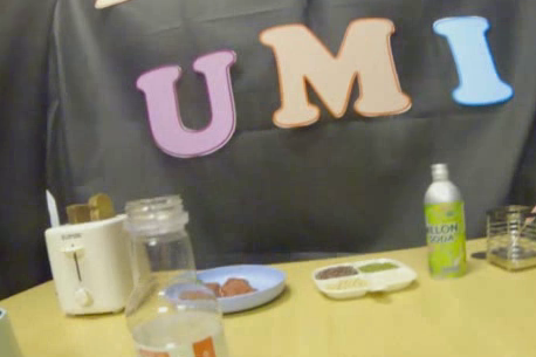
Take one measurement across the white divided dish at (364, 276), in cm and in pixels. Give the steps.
Physical span: about 15.9 cm
Edge pixels: (314, 286), (413, 270)
Apparent span = sqrt((413 - 314)^2 + (286 - 270)^2) = 100 px
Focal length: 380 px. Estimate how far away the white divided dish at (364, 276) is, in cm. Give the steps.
Distance from the camera = focal length * physical span / apparent span = 380 * 15.9 / 100 = 60.4 cm
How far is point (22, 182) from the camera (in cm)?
88.2
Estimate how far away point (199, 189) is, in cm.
96.6
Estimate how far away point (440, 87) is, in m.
0.852
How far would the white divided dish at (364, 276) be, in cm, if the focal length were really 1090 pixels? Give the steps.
Distance from the camera = focal length * physical span / apparent span = 1090 * 15.9 / 100 = 173.3 cm
